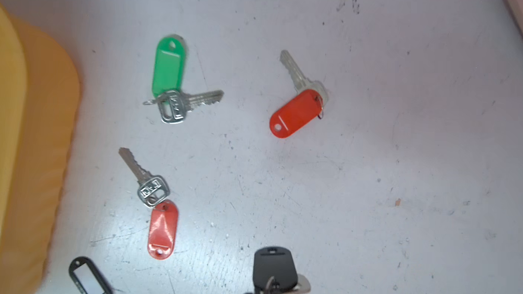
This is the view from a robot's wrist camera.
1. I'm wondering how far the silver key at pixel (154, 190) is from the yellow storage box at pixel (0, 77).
The distance is about 0.144 m.
